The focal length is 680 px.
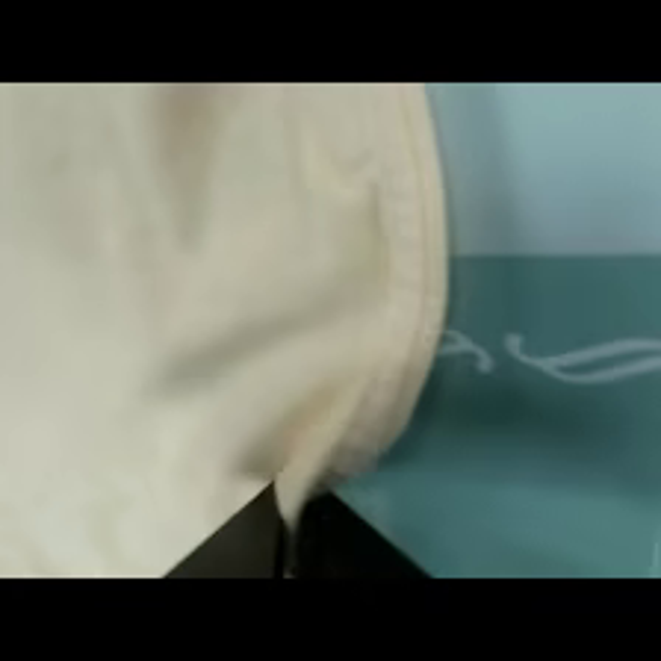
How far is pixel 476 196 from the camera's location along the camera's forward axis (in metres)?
0.13

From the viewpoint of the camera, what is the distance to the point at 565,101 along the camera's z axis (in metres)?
0.11

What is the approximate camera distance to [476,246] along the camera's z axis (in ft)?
0.43

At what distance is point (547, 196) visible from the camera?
0.12 m

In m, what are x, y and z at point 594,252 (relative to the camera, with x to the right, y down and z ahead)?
(0.056, -0.021, 0.123)

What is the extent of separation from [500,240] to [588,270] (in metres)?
0.02

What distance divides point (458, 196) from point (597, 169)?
0.080 ft

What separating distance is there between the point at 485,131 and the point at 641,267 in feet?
0.12

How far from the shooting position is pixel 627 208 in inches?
4.58

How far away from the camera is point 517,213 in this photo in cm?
12.5

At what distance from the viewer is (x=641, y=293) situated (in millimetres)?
123

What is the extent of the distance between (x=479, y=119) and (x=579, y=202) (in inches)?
0.90

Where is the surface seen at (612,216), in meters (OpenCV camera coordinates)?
(0.057, -0.026, 0.118)

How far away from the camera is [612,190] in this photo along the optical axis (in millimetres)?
116

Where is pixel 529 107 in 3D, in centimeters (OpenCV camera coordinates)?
(4.1, -4.4, 11.5)

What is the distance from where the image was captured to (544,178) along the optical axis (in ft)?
0.39
